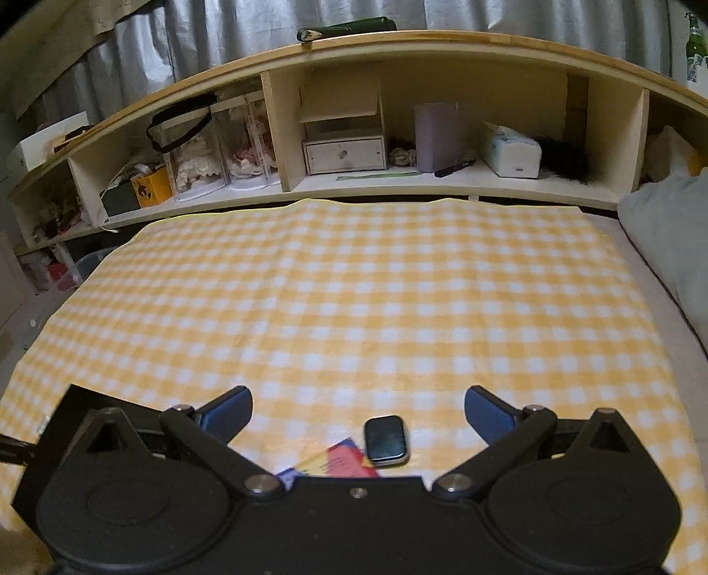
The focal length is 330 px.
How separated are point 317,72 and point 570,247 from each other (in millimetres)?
617

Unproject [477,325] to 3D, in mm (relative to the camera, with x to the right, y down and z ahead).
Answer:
(128, 21, 347)

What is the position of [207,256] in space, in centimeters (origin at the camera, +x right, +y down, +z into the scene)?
(-26.1, -8.5, 51.3)

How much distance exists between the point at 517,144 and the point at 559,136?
0.252 meters

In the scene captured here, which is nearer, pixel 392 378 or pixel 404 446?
pixel 404 446

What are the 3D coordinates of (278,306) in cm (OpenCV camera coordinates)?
(-10.5, 0.0, 40.8)

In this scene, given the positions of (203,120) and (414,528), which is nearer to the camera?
(414,528)

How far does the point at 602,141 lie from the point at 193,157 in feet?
3.163

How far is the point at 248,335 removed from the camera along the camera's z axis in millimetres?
379

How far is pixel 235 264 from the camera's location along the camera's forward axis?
487 millimetres

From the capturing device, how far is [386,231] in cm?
49.9

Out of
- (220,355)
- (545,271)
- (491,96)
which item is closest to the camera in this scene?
(220,355)

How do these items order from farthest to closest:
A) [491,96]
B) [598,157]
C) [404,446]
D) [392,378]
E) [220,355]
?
[491,96]
[598,157]
[220,355]
[392,378]
[404,446]

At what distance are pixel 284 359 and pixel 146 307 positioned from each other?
10.64 inches

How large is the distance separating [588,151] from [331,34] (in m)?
0.636

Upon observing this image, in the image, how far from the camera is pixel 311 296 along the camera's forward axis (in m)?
0.418

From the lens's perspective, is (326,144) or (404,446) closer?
(404,446)

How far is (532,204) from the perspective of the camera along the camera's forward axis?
21.26 inches

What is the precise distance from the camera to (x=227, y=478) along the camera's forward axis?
0.182 ft

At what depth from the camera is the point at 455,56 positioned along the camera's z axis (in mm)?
568

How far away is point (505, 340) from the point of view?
0.326 meters

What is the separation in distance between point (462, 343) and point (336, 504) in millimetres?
304

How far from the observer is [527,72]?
1.803ft
